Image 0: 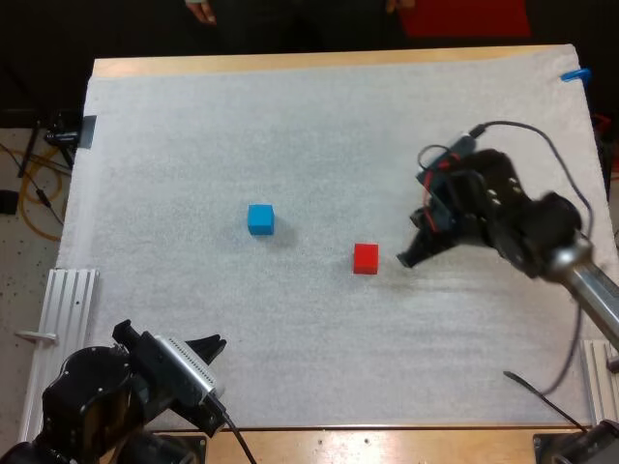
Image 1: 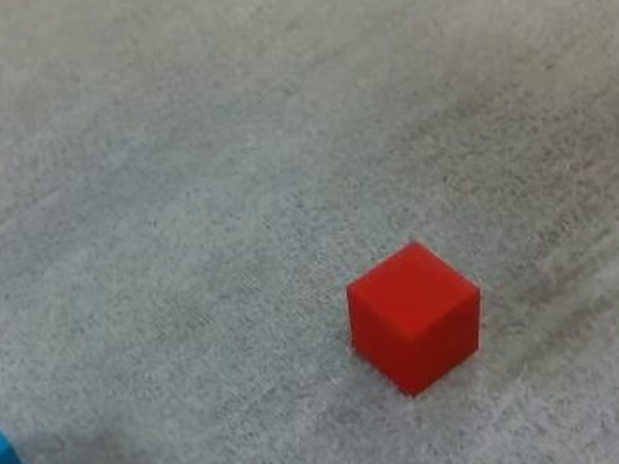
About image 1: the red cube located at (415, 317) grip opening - 0.055 m
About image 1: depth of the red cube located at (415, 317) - 0.420 m
